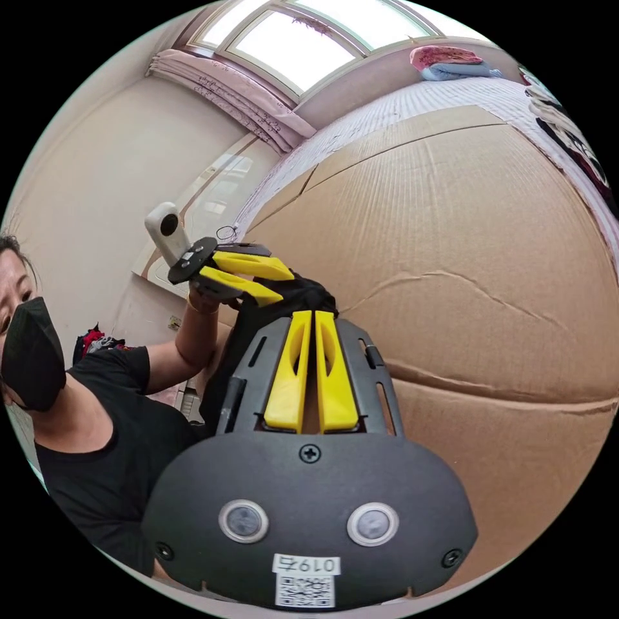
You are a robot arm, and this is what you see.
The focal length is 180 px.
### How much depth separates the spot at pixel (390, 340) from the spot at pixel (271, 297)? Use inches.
1.3 inches

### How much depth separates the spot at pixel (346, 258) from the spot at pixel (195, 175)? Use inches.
37.5 inches

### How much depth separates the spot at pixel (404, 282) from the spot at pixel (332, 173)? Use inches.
11.2 inches

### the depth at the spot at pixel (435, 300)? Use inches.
5.5 inches

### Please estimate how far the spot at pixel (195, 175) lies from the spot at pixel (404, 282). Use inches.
80.1 inches

